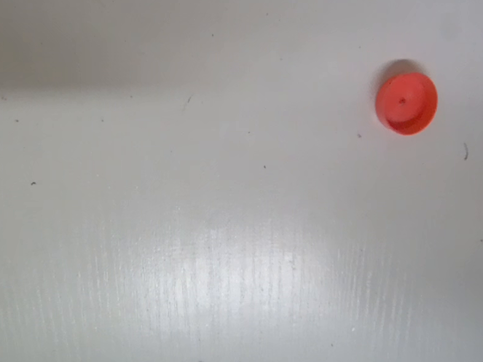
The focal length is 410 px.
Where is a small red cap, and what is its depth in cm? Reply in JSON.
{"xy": [405, 100], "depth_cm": 18.9}
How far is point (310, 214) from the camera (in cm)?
19.7
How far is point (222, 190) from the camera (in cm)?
18.9
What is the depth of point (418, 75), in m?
0.185
